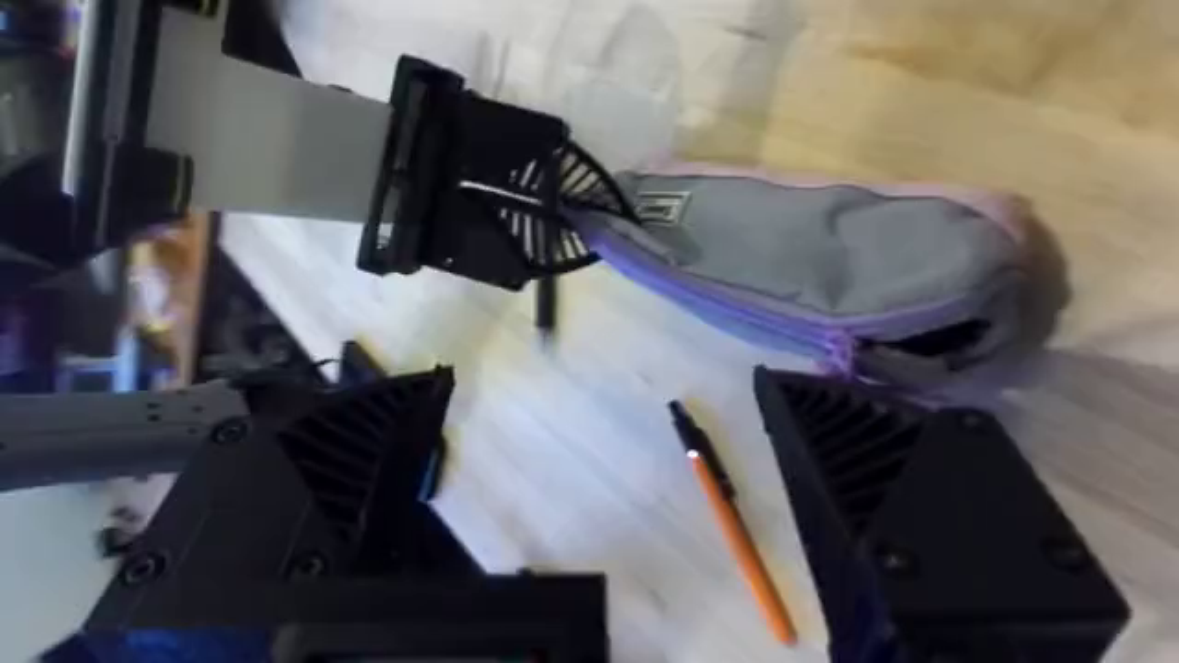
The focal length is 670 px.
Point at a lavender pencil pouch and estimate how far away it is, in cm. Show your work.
Position in the image: (861, 275)
Opposite edges: (605, 258), (1020, 293)
Size in pixels = √((1020 - 605)² + (293 - 258)²) = 416 px
Physical size ≈ 17.0 cm
Depth = focal length · physical size / size in pixels = 670 · 17.0 / 416 = 27.4 cm
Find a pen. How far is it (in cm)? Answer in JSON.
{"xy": [697, 444], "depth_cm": 40.1}
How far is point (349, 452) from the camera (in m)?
0.143
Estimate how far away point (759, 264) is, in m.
0.289
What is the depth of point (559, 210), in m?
0.341
